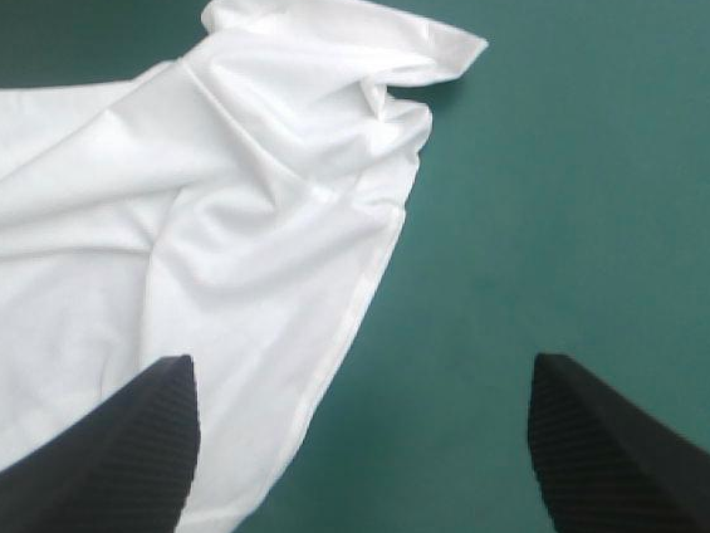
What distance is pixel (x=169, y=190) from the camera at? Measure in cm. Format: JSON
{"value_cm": 34.5}

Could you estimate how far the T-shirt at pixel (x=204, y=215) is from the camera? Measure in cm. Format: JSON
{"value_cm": 33.7}

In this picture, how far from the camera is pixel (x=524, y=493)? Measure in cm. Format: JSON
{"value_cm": 33.4}

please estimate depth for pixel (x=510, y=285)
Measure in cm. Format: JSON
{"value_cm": 35.3}

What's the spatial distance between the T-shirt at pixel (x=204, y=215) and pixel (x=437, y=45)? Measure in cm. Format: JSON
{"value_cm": 16.8}

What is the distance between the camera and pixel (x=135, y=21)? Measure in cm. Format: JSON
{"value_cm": 37.2}

